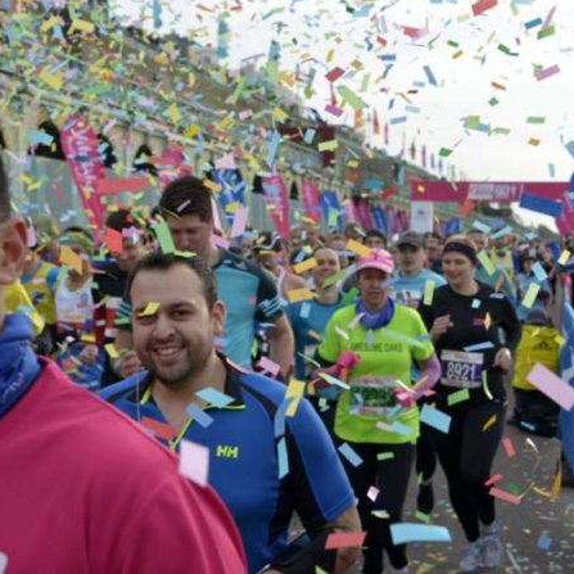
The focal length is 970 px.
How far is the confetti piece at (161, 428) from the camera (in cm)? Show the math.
Opposite edges: (140, 422), (177, 434)
Real size ≈ 12.5 cm
Apparent size = sqrt((177 - 140)^2 + (434 - 422)^2) = 39 px
Depth = focal length * real size / apparent size = 970 * 12.5 / 39 = 310.9 cm
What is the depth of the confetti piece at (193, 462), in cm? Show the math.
Opposite edges: (195, 442), (195, 483)
Real size ≈ 6.2 cm
Apparent size = 483 - 442 = 41 px
Depth = focal length * real size / apparent size = 970 * 6.2 / 41 = 146.7 cm
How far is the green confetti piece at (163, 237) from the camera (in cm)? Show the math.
Opposite edges: (158, 221), (169, 252)
Real size ≈ 14.4 cm
Apparent size = sqrt((169 - 158)^2 + (252 - 221)^2) = 33 px
Depth = focal length * real size / apparent size = 970 * 14.4 / 33 = 423.3 cm
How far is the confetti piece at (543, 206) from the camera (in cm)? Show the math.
Opposite edges: (519, 199), (562, 211)
Real size ≈ 28.5 cm
Apparent size = sqrt((562 - 519)^2 + (211 - 199)^2) = 45 px
Depth = focal length * real size / apparent size = 970 * 28.5 / 45 = 614.3 cm
